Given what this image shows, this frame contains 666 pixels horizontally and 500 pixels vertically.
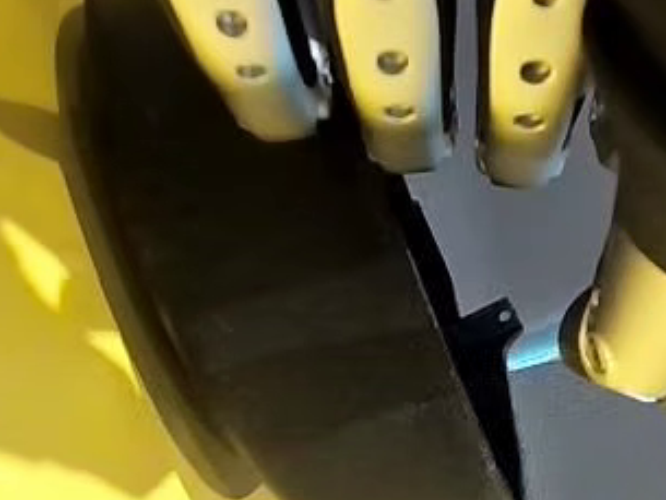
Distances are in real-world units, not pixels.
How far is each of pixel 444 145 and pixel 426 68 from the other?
0.027 metres

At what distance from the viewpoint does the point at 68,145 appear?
20.8 cm

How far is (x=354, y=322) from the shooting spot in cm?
13.4

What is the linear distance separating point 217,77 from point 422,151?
0.035m

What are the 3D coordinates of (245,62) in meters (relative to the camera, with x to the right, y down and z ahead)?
(-0.011, -0.026, 0.099)

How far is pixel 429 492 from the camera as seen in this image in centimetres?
16.1

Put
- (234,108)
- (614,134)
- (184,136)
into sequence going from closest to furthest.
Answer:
(614,134) → (234,108) → (184,136)

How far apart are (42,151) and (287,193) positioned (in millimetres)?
93

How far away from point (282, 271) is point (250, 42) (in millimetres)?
52

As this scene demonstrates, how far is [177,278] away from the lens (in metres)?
0.154

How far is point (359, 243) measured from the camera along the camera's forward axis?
13.1 cm

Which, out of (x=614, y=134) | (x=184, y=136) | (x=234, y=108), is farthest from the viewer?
(x=184, y=136)

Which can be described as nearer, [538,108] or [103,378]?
[538,108]

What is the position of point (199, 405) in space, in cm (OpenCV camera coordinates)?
(-3.1, 3.8, 17.3)

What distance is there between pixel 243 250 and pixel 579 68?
0.254 ft

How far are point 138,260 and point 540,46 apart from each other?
11.7cm

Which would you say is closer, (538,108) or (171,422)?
(538,108)

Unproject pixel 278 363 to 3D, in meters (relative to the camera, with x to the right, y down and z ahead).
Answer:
(-0.010, 0.023, 0.139)

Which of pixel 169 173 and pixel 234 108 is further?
pixel 169 173

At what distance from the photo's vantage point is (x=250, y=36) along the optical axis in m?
0.095

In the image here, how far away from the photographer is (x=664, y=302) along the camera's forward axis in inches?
4.15

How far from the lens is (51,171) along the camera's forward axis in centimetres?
20.1

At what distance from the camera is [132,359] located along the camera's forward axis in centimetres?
20.1
